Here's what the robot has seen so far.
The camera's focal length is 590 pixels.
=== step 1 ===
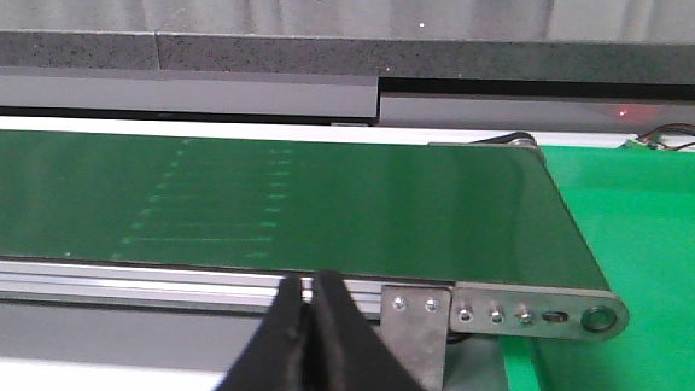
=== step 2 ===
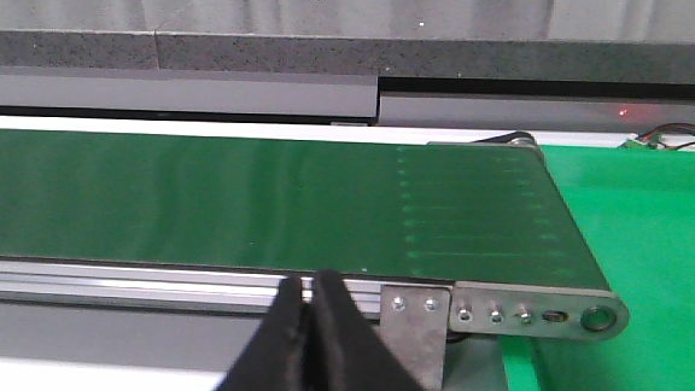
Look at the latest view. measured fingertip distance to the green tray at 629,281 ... 337 mm
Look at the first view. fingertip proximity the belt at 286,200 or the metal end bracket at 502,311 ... the metal end bracket
